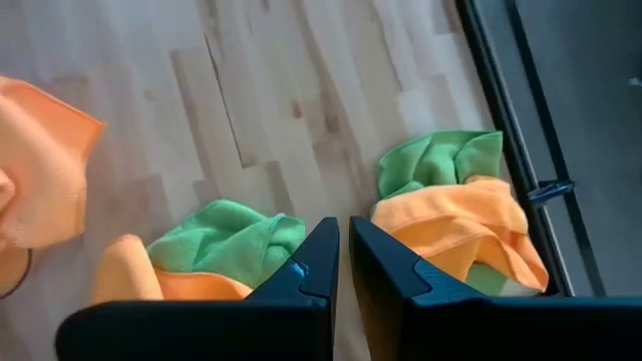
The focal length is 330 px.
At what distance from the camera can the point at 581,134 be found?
163.5 cm

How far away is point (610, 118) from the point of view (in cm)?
169.6

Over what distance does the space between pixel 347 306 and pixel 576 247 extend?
1689mm

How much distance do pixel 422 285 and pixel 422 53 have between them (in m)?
0.458

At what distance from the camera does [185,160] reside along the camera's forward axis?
36.9 cm

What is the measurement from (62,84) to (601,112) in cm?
221.3

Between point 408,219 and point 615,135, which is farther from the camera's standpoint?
point 615,135

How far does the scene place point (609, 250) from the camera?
161.3cm

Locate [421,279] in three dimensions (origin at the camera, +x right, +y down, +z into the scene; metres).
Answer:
(0.021, 0.020, 0.066)

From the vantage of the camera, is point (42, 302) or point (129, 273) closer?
point (129, 273)

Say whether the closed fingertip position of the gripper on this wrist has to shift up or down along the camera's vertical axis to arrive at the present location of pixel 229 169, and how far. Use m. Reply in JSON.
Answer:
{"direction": "up", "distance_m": 0.029}

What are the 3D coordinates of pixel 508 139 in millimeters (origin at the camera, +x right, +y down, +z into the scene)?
(269, -56, 463)

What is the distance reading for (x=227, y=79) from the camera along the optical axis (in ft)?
1.278

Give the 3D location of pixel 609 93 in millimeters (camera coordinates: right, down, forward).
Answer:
(1536, -450, 1711)

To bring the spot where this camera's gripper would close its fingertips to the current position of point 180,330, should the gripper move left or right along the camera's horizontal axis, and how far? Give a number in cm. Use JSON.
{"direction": "left", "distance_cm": 2.5}

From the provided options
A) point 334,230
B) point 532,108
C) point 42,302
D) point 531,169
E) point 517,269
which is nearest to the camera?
point 334,230

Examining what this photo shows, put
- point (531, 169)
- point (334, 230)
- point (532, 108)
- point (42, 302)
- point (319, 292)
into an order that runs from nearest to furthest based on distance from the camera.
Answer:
1. point (319, 292)
2. point (334, 230)
3. point (42, 302)
4. point (531, 169)
5. point (532, 108)

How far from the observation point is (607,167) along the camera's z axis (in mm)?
1659

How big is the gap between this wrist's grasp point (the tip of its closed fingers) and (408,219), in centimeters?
26.2

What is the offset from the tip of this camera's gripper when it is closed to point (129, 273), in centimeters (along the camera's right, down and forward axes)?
(-17.3, 6.2, 16.8)

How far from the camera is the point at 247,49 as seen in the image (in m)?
0.399

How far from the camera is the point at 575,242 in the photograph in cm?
156.2

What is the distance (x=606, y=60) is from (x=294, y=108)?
2.123 m

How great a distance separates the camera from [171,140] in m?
0.367

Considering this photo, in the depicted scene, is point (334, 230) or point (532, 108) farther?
point (532, 108)

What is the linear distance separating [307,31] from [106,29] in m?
0.232

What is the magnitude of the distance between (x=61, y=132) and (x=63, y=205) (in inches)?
3.88
